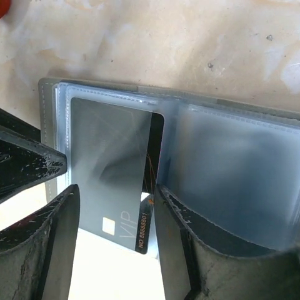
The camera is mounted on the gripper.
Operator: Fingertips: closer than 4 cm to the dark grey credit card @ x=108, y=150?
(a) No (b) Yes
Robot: b
